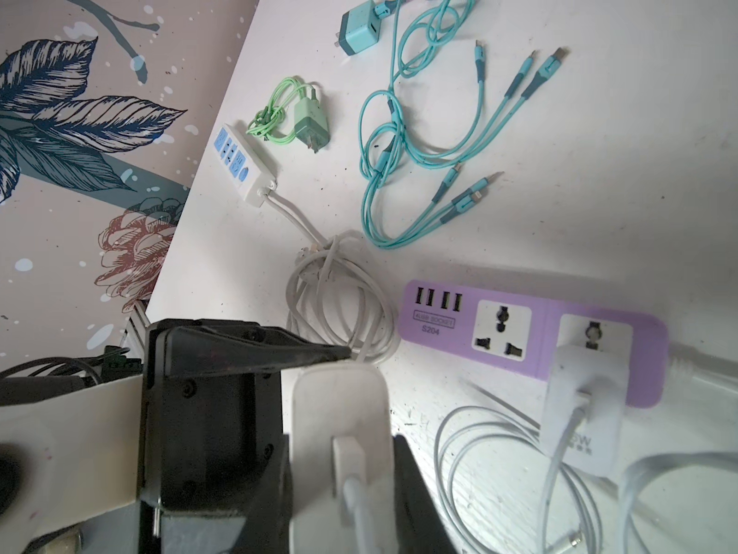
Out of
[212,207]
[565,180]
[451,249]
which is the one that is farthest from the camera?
[212,207]

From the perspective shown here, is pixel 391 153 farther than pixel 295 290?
No

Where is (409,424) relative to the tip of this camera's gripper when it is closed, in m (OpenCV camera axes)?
(0.044, 0.072, 0.183)

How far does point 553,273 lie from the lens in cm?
23.9

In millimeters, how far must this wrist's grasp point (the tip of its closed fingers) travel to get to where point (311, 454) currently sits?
20

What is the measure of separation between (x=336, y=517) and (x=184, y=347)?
9.5cm

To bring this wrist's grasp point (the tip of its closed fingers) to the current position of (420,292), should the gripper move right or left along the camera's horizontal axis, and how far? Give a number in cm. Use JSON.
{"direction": "right", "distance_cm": 5.0}

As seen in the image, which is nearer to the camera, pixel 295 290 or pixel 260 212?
pixel 295 290

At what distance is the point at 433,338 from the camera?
9.77 inches

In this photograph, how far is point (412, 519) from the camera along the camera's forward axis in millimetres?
67

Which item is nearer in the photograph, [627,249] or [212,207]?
[627,249]

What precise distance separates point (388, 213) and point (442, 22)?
0.198m

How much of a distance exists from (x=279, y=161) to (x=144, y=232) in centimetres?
41.1

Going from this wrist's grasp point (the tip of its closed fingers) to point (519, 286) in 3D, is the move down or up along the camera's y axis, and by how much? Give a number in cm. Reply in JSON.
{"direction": "up", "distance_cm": 4.2}

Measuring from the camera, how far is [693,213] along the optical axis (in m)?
0.205

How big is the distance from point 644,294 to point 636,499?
0.113 metres

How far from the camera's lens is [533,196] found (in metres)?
0.255

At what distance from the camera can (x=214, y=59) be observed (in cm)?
62.2

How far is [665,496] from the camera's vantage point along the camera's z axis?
190mm

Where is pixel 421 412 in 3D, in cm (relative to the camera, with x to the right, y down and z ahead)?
(4.4, 10.8, 27.4)

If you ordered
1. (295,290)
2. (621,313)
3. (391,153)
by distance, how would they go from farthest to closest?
(295,290) > (391,153) > (621,313)

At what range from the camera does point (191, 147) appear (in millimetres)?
649

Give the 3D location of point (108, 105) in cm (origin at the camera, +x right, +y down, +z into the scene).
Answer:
(-48.0, -29.4, 52.5)

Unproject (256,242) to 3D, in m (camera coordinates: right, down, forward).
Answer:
(-0.170, -0.049, 0.453)

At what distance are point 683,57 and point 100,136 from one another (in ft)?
2.558

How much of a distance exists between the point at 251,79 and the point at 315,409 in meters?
0.636

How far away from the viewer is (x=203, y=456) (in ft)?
0.457
